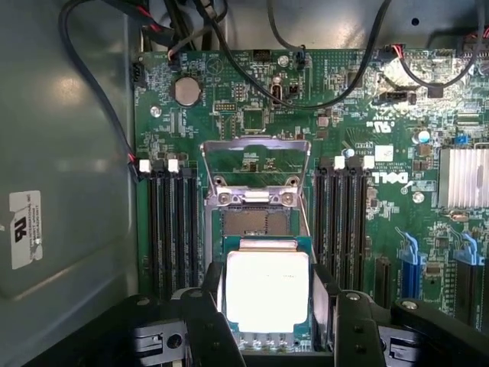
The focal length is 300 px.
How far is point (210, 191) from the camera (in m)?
0.227
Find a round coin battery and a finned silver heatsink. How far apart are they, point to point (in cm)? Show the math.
Round coin battery: at (186, 92), depth ≈ 22.0 cm
Finned silver heatsink: at (463, 178), depth ≈ 21.1 cm
Difference across the image ≈ 20.8 cm
Depth difference = 22.0 − 21.1 = 0.9 cm
Straight-line distance = √(difference across the image² + depth difference²) = √(20.8² + 0.9²) = 20.8 cm
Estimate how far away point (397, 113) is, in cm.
22.1
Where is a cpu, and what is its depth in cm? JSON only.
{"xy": [268, 290], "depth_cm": 13.9}
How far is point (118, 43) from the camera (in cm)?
20.6
